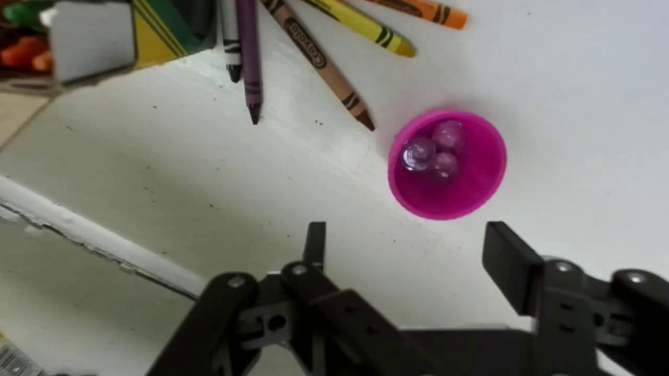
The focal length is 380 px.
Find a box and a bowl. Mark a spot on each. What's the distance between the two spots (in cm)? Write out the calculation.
Box: pixel (157, 31), depth ≈ 13.4 cm
Bowl: pixel (478, 175), depth ≈ 20.0 cm
Difference across the image ≈ 14.5 cm
Depth difference = 20.0 − 13.4 = 6.6 cm
Straight-line distance = √(difference across the image² + depth difference²) = √(14.5² + 6.6²) = 15.9 cm
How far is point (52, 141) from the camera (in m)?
0.225
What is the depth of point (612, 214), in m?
0.238
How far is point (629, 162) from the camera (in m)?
0.224
